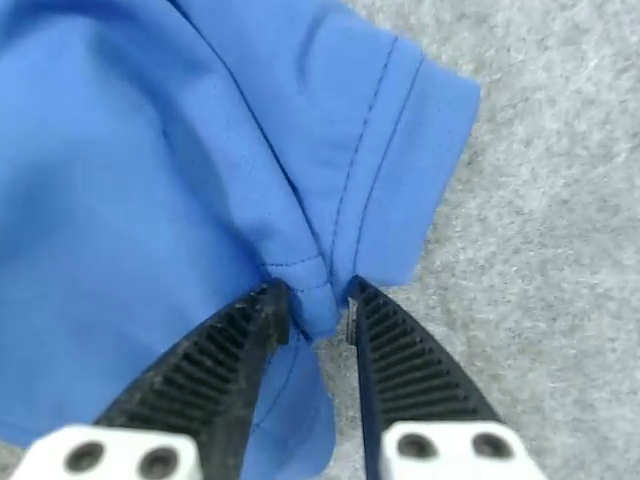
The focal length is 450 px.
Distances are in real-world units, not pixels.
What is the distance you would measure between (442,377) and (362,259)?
0.139 ft

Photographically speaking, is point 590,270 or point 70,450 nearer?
point 70,450

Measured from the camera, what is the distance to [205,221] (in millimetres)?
126

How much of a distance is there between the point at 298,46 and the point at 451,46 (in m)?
0.041

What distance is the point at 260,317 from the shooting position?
0.113 metres

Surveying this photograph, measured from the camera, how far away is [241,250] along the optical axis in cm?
13.1

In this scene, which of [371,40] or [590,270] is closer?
[371,40]

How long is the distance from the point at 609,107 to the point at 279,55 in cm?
9.2

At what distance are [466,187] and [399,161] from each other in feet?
0.094

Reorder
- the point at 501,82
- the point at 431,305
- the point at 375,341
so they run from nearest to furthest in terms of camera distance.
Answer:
1. the point at 375,341
2. the point at 501,82
3. the point at 431,305

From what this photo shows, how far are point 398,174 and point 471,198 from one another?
30 millimetres

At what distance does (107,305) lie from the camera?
0.130 metres

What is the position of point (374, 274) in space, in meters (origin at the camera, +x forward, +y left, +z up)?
(0.128, -0.017, -0.011)

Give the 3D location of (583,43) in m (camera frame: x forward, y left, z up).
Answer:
(0.121, -0.072, 0.051)

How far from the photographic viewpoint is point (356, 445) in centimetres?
16.6

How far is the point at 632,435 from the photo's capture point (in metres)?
0.167

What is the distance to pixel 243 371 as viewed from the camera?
9.8cm

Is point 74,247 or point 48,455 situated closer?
point 48,455

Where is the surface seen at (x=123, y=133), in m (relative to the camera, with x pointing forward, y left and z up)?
(0.119, 0.050, 0.026)

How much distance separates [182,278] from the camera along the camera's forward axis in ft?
0.419

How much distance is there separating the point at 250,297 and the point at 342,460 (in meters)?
0.087

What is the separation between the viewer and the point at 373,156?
11.7cm

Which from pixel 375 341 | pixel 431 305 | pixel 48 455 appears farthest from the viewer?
pixel 431 305
